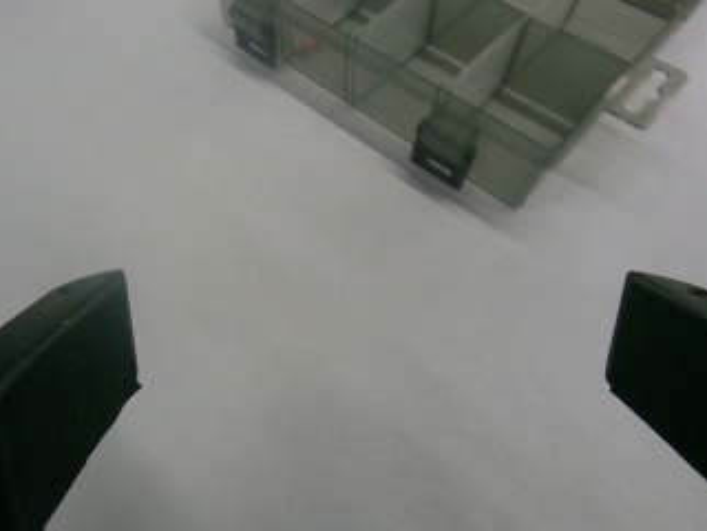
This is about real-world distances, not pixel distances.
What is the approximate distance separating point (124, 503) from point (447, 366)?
0.403ft

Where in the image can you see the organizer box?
(473, 76)

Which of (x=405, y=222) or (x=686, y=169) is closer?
(x=405, y=222)

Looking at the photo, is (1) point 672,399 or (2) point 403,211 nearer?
(1) point 672,399

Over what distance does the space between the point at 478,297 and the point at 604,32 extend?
183 mm

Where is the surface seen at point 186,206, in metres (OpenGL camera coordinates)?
(-0.075, 0.026, -0.212)

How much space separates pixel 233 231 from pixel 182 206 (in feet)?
0.090

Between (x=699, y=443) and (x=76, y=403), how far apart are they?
96 mm

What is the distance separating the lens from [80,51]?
256 millimetres

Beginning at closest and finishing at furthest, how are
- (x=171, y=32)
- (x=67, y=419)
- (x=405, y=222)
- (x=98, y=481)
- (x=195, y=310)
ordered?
(x=67, y=419) < (x=98, y=481) < (x=195, y=310) < (x=405, y=222) < (x=171, y=32)

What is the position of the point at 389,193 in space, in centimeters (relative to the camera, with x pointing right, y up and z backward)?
(1.6, 3.2, -21.9)

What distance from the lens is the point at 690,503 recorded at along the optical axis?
16.7 cm

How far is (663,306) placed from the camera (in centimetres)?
8.3

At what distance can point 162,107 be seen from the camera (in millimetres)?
239

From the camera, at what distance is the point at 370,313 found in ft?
0.630

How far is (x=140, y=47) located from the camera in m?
0.259

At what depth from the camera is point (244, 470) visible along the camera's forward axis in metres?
0.163

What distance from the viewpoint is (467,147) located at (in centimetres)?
19.7
